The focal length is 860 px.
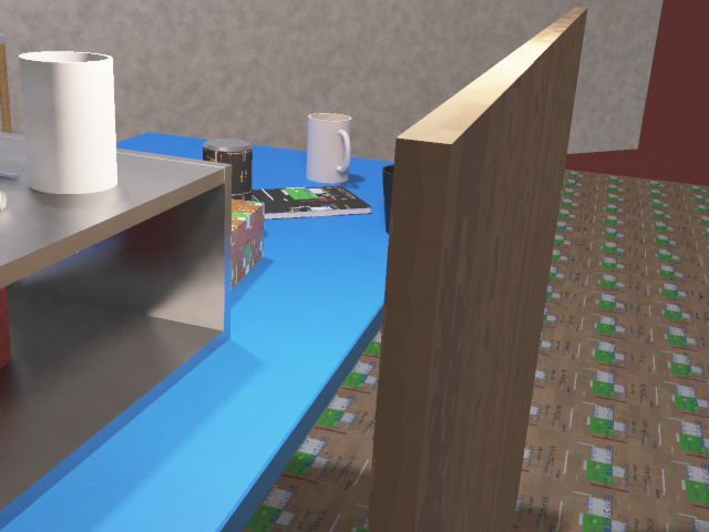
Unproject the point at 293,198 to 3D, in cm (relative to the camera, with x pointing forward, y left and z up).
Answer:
(132.1, 9.5, 10.3)

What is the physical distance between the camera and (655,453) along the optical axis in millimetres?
2225

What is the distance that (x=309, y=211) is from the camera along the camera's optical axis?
126.7cm

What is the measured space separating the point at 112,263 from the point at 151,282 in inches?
1.80

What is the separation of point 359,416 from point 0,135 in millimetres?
1600

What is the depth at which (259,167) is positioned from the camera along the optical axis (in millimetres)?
1541

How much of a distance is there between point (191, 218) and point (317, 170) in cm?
66.5

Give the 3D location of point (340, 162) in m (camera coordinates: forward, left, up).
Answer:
(1.462, 0.024, 0.176)

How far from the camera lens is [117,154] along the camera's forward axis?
0.81 metres

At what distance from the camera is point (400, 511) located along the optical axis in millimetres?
353

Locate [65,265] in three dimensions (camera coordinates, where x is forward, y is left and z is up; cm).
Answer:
(88.1, 29.6, 0.1)

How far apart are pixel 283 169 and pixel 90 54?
0.84m

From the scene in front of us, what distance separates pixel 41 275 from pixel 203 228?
20.5 cm

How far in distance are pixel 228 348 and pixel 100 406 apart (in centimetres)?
17.0

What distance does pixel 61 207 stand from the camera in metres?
0.64

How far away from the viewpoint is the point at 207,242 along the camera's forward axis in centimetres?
81.7

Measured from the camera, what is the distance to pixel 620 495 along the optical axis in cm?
203.7

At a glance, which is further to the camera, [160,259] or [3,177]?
[160,259]

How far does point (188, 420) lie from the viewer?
27.82 inches

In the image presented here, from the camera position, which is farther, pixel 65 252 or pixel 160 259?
pixel 160 259

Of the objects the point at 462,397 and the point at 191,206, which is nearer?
the point at 462,397

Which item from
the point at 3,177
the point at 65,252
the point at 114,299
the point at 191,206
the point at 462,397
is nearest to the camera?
the point at 462,397

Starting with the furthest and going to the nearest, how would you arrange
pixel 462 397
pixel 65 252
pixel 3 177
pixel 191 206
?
1. pixel 191 206
2. pixel 3 177
3. pixel 65 252
4. pixel 462 397
